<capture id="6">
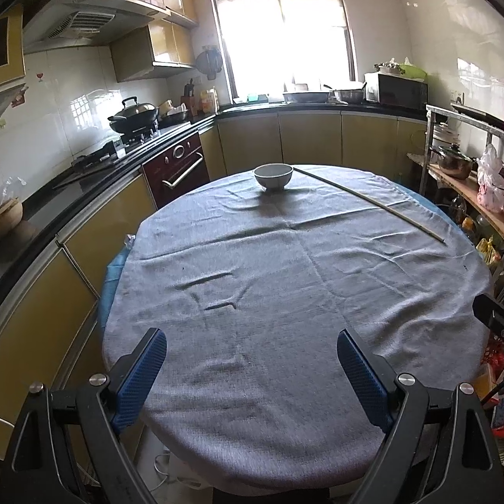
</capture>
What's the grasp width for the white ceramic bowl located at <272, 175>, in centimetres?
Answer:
Around 10.1 cm, I'd say.
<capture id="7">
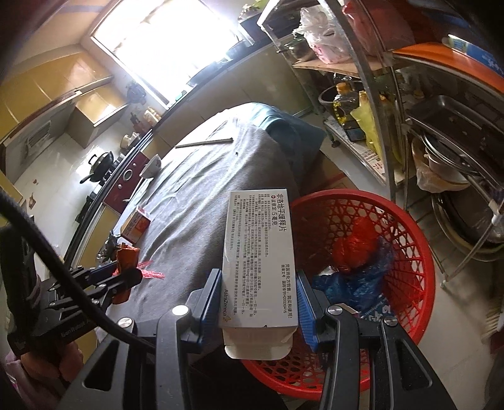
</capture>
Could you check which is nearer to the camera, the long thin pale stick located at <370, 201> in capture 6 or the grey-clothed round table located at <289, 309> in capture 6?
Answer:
That's the grey-clothed round table.
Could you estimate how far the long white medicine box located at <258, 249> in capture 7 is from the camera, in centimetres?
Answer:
12.0 cm, roughly.
